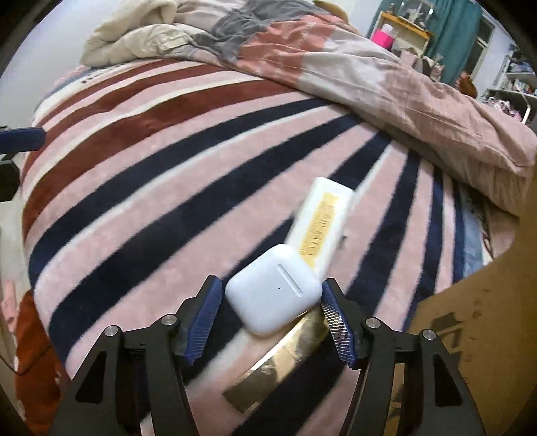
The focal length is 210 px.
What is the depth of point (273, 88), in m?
0.32
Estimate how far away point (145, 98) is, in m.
0.23
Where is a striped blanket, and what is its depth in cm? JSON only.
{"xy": [168, 171], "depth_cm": 16.4}
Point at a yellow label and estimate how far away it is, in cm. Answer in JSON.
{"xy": [321, 221], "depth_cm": 13.8}
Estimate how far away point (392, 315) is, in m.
0.14
